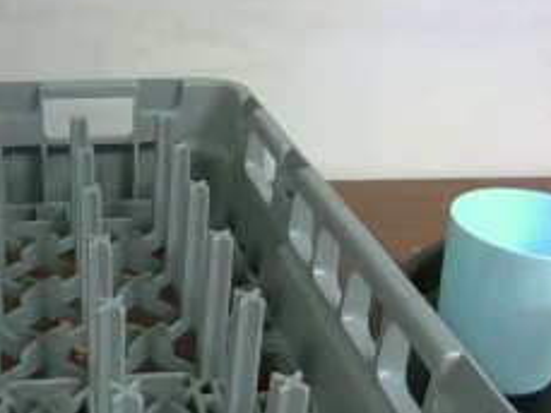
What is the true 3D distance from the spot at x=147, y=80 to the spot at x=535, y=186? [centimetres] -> 34.5 centimetres
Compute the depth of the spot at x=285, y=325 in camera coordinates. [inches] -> 16.1 inches
